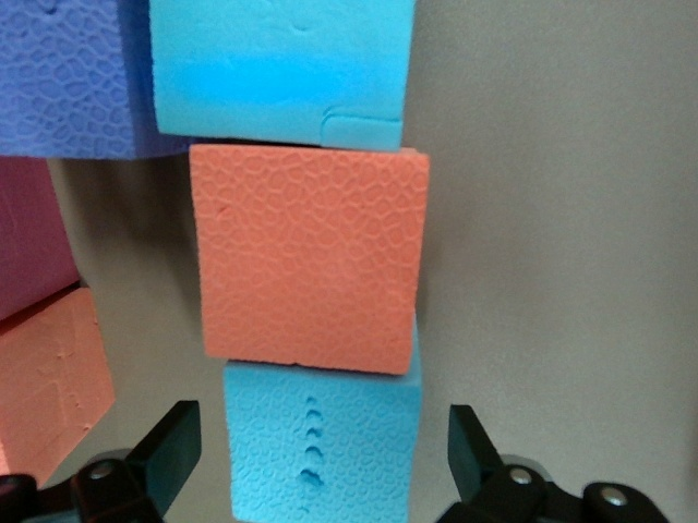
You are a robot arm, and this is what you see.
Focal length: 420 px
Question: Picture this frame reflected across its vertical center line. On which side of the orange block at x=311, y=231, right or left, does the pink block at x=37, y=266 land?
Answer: right

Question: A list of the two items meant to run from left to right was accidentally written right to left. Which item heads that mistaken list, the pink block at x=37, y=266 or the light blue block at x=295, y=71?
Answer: the light blue block

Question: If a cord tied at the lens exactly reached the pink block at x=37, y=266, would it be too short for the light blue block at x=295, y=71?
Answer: no

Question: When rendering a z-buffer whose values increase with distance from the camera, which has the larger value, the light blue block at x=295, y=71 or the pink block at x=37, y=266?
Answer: the pink block

